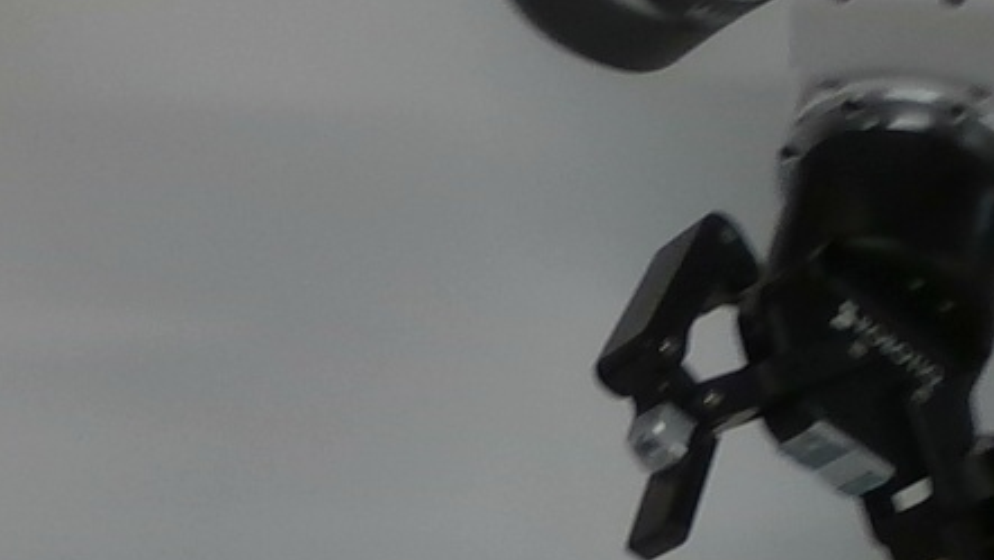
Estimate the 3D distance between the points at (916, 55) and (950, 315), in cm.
7.9
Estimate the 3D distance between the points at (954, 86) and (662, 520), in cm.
17.6
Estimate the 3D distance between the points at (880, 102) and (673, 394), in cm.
13.5
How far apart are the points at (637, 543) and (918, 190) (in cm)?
14.4
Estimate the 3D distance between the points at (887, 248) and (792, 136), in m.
0.075
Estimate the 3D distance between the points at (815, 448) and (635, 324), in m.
0.064
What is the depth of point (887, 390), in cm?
59.1
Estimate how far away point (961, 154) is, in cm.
60.6
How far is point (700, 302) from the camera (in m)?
0.563
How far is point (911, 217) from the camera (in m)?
0.590
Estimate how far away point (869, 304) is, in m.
0.600
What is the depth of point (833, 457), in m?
0.587
